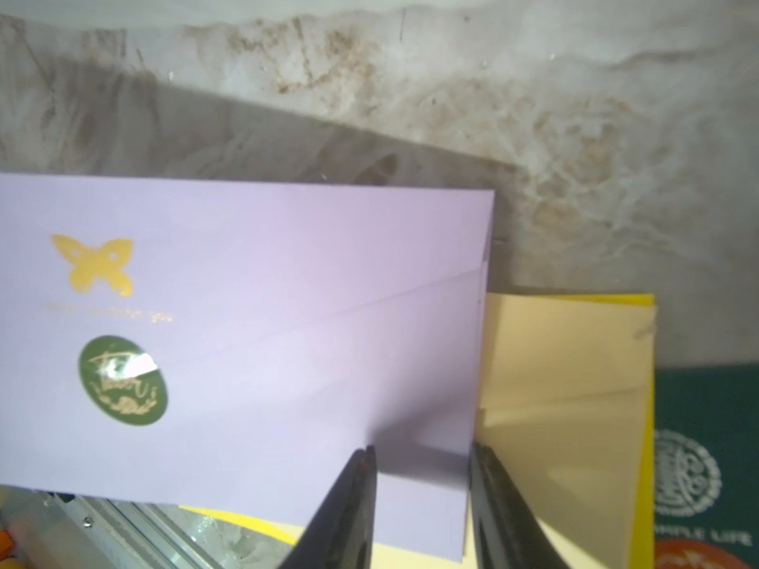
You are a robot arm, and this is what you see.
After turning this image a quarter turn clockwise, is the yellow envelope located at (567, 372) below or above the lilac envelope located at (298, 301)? below
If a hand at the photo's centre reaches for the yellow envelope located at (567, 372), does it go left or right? right
